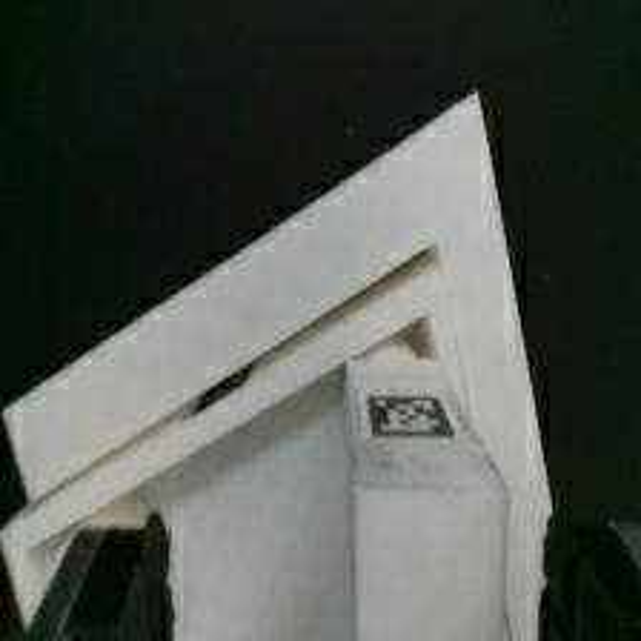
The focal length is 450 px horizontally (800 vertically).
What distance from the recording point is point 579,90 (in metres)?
0.167

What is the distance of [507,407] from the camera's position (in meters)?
0.151

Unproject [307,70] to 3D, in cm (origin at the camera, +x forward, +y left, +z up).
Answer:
(17.0, 0.7, 5.2)

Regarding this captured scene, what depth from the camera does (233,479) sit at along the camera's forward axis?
18.6 cm

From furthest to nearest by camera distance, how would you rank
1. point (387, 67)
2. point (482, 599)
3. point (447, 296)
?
point (387, 67) → point (447, 296) → point (482, 599)

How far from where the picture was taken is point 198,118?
0.571 ft

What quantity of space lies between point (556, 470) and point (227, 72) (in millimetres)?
157

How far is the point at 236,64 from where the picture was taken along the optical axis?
171 mm

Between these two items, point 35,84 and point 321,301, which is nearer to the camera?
point 321,301

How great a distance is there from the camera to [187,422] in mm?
160

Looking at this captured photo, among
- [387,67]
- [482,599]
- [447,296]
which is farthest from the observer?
[387,67]

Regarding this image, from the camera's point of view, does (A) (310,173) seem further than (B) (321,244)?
Yes

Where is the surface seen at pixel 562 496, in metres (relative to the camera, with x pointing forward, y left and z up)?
(0.183, -0.096, -0.041)

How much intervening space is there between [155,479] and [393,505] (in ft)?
0.417

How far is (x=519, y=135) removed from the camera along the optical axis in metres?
0.169

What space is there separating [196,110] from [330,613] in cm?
12.7

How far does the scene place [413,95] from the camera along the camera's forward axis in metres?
0.169

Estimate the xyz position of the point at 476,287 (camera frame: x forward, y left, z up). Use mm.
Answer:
(148, -49, 5)

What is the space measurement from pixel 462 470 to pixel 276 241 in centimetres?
7.7

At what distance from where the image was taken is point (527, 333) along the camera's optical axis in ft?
0.580

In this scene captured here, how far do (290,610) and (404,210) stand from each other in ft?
0.352

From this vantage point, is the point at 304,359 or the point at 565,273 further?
the point at 565,273

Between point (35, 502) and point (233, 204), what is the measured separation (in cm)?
9.6
